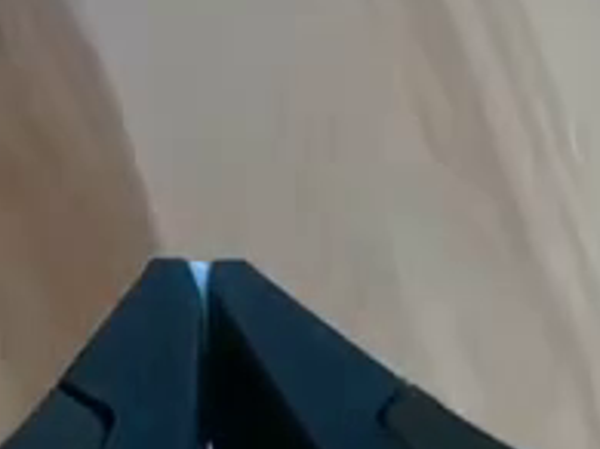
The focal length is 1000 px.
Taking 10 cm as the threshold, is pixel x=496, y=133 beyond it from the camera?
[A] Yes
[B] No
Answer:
[A]
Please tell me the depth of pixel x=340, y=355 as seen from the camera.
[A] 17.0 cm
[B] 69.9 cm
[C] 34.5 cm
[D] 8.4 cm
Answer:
[D]
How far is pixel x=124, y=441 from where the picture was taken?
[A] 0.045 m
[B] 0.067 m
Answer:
[B]
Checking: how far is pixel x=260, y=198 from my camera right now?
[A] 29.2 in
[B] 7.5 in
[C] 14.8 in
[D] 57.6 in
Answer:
[B]
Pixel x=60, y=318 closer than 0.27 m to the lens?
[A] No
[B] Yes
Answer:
[B]
